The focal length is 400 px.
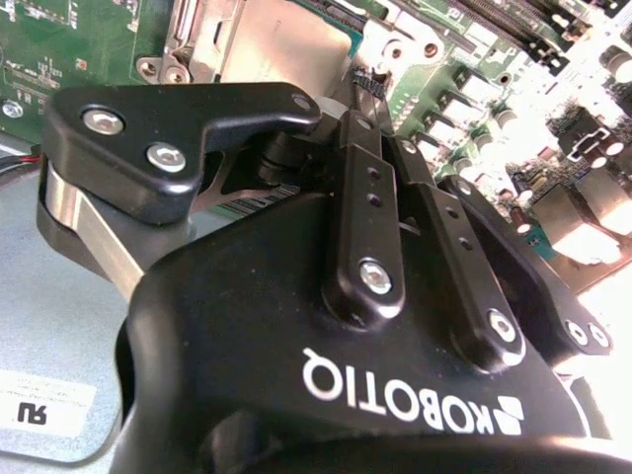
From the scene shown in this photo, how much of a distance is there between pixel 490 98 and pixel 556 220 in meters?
0.07

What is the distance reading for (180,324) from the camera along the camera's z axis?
5.2 cm

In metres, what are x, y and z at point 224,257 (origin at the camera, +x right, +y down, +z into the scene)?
(-0.015, 0.003, 0.063)

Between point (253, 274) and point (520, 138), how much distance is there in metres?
0.15

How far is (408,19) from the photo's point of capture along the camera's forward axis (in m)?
0.14

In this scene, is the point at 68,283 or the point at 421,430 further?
the point at 68,283

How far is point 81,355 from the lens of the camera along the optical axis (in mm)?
139

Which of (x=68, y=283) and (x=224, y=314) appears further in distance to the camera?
(x=68, y=283)

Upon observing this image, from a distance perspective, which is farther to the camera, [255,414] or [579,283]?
[579,283]

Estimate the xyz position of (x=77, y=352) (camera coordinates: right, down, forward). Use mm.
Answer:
(-85, 41, 139)

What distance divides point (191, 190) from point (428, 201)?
0.183 ft

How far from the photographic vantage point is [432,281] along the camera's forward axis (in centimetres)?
8.0

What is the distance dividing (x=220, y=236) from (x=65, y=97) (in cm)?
3.8

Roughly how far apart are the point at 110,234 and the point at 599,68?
17.4 centimetres

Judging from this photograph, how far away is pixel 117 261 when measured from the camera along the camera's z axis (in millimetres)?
69

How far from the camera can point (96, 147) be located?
0.07 meters

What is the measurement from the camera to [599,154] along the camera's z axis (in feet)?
0.52

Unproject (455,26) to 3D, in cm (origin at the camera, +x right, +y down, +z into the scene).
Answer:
(5.0, -7.5, 13.8)

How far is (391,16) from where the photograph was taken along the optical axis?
0.445ft

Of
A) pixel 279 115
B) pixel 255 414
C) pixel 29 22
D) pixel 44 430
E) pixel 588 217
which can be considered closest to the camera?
pixel 255 414

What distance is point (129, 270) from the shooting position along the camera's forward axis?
6.6 centimetres

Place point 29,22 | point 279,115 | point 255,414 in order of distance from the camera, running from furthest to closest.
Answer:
point 29,22
point 279,115
point 255,414

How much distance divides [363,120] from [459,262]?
0.188 ft
